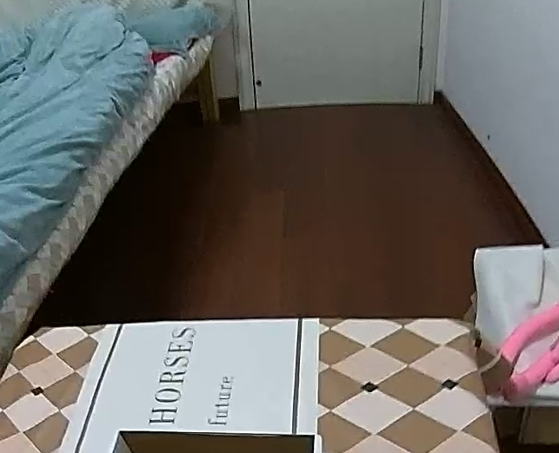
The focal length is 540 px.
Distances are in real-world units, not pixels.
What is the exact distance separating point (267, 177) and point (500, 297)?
1134 millimetres

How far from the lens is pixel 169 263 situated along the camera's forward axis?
5.110 ft

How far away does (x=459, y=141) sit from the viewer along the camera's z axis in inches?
85.80

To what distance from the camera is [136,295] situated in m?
1.45

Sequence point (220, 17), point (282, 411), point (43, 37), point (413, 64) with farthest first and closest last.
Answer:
1. point (413, 64)
2. point (220, 17)
3. point (43, 37)
4. point (282, 411)

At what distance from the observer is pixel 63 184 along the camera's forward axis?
36.00 inches

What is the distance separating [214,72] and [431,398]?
2271 mm

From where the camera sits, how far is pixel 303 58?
8.148 ft

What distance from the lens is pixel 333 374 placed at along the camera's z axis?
0.55 metres

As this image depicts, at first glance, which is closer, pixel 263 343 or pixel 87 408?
pixel 87 408

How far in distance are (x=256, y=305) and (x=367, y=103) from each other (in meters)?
1.57

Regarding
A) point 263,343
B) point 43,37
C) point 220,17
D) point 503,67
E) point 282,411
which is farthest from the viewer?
point 220,17

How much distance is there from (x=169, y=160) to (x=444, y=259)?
4.039 feet

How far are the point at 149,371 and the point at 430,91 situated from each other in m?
2.31

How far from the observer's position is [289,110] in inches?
102.14

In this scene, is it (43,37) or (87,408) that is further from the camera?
(43,37)

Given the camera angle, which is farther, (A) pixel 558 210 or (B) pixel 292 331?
(A) pixel 558 210

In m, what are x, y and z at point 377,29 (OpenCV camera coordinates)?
(0.418, -0.950, 2.385)

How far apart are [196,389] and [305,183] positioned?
4.634 ft

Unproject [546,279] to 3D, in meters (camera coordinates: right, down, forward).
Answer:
(0.555, 0.090, 1.024)

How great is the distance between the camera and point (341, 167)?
6.589 feet

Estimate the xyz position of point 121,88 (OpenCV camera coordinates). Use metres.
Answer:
(-0.397, -0.360, 1.285)

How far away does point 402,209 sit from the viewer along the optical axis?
171.5cm
